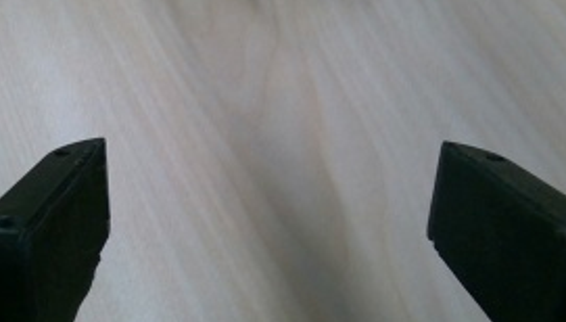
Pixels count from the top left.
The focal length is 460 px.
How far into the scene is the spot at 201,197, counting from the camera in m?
From the lens, the spot at 201,197 is about 0.155 m away.
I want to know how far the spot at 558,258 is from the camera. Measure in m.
The estimated depth of the spot at 558,258 from the camera is 0.067 m.
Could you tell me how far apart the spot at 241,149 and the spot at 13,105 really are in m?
As the crow flies, the spot at 241,149 to the spot at 13,105 is 0.088 m.
